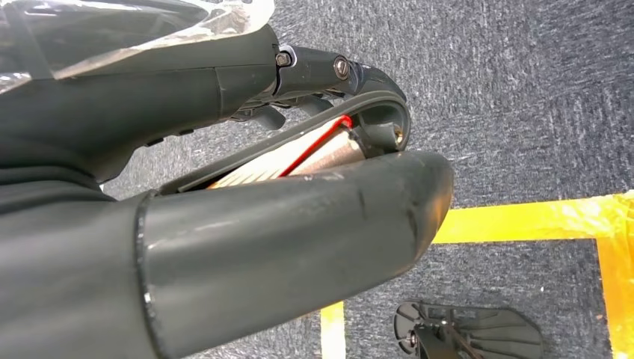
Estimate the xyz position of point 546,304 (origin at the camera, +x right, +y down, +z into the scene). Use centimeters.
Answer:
(39.9, 22.1, 55.7)

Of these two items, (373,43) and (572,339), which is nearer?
(572,339)

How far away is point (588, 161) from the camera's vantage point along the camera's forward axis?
1.806ft

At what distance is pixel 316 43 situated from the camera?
88.4 cm

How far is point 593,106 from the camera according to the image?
0.56 meters

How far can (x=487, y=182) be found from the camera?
24.60 inches

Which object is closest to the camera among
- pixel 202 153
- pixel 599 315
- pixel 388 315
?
pixel 599 315

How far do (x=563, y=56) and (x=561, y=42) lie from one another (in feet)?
0.09

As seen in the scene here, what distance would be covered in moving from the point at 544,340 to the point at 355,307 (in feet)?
1.19

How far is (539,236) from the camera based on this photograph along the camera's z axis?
1.882 feet

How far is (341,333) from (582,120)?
0.65 m

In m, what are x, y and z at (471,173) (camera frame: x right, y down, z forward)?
(0.307, -0.008, 0.641)

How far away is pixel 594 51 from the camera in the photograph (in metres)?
0.56

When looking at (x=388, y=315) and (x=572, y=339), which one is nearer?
(x=572, y=339)

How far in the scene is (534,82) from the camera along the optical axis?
0.60 meters

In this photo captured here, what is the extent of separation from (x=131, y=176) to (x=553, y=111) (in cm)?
152.4

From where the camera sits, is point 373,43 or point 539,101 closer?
point 539,101

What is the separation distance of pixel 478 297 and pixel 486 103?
378 millimetres

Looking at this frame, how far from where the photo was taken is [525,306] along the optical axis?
0.57m

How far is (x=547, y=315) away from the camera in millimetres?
554

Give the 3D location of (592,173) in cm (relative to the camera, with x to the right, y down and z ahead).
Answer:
(47.0, -0.7, 54.6)

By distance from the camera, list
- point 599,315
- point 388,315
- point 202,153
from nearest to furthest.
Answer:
point 599,315 → point 388,315 → point 202,153

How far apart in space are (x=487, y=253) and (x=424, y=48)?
0.46m
